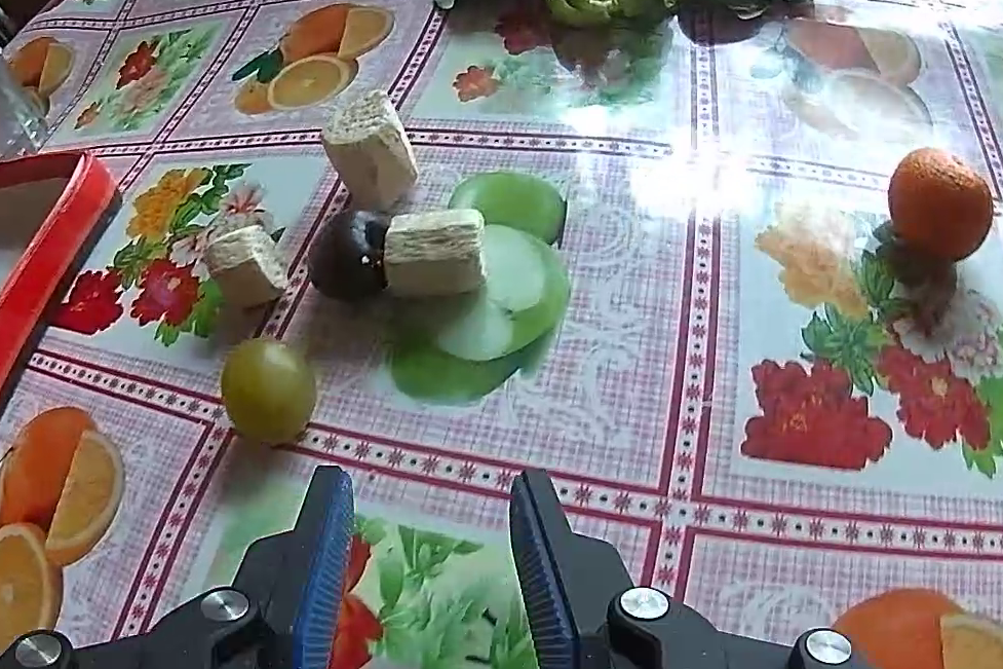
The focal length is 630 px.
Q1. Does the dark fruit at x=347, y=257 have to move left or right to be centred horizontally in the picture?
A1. Right.

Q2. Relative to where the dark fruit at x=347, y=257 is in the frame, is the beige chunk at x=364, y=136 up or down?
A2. Up.

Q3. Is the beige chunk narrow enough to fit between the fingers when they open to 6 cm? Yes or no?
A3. Yes.

